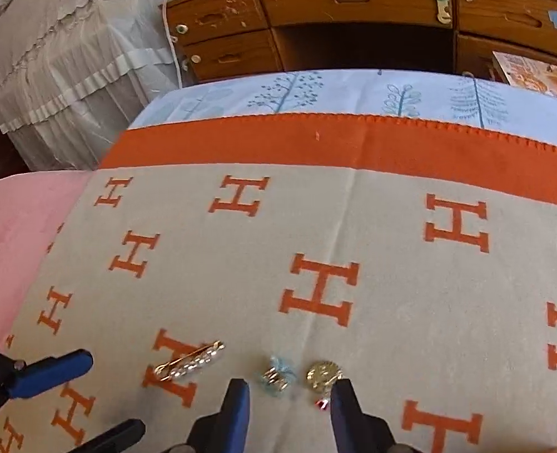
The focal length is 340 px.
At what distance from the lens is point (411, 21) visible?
0.70m

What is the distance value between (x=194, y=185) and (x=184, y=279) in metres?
0.10

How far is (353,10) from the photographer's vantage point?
741 mm

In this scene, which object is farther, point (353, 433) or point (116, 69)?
point (116, 69)

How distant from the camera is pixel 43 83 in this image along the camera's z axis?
3.927ft

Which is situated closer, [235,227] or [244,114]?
[235,227]

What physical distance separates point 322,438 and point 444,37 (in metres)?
0.92

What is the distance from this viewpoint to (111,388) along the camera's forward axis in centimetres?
21.1

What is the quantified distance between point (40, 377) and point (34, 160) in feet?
7.38

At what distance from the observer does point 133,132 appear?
44.2 cm

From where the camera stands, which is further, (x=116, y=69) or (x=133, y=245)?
(x=116, y=69)

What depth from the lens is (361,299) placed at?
0.660 feet

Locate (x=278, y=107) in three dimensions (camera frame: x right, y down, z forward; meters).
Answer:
(0.000, -0.134, 0.365)

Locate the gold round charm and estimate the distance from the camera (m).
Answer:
(321, 375), 0.176 m

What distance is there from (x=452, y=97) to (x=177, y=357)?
0.35 metres

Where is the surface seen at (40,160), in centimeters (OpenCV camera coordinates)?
(-147.6, -50.1, 174.2)

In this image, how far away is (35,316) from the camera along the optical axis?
28.8cm

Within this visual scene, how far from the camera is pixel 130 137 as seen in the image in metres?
0.43
